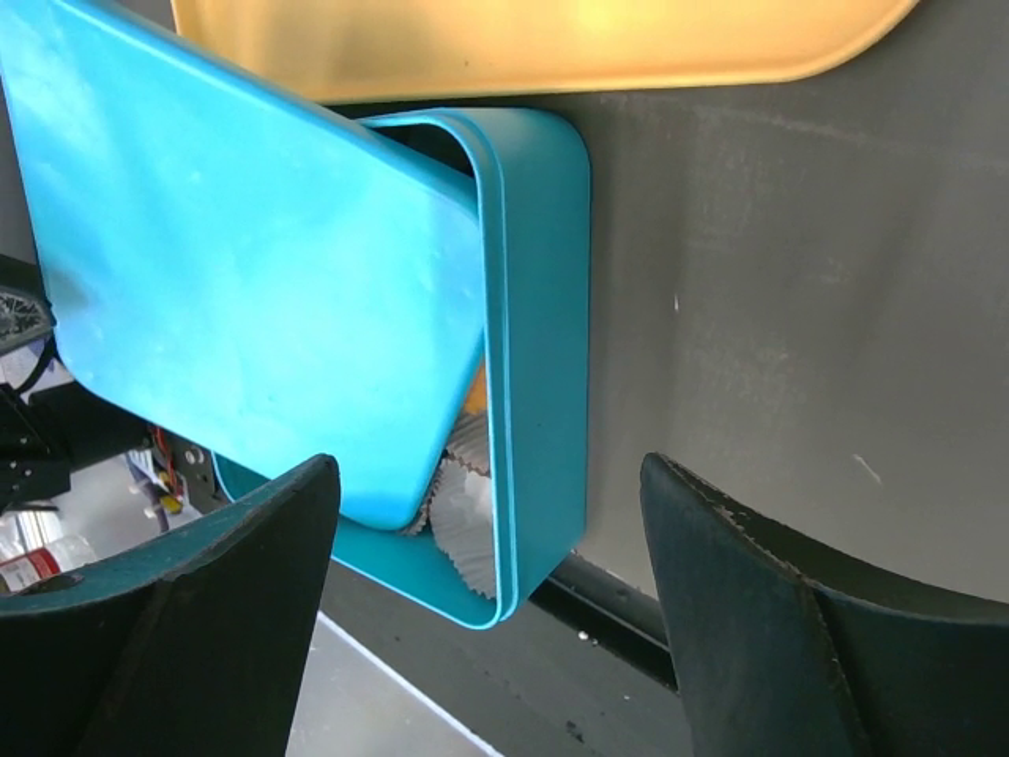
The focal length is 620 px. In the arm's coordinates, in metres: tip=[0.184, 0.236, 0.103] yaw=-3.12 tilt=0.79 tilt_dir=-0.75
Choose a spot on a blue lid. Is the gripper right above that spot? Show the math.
Blue lid: at (264, 268)
Spot straight below the gripper: (646, 366)
Offset right in the image ~ -0.117 m
Offset up in the image ~ 0.032 m
Image right, in the arm's axes = (cos(yaw), sin(yaw)) = (cos(-3.12), sin(-3.12)) = (-1.000, -0.022)
Image up, in the arm's axes = (-sin(yaw), cos(yaw)) = (0.022, -1.000)
Move = offset right * image right + offset up * image up = -0.117 * (-1.000, -0.022) + 0.032 * (0.022, -1.000) = (0.118, -0.029) m
Goal = tip + move = (0.184, 0.236) + (0.118, -0.029) = (0.302, 0.207) m
Distance to move = sqrt(0.118**2 + (-0.029)**2) = 0.122 m
Lined up (within 0.02 m)? 0.122 >= 0.02, so no
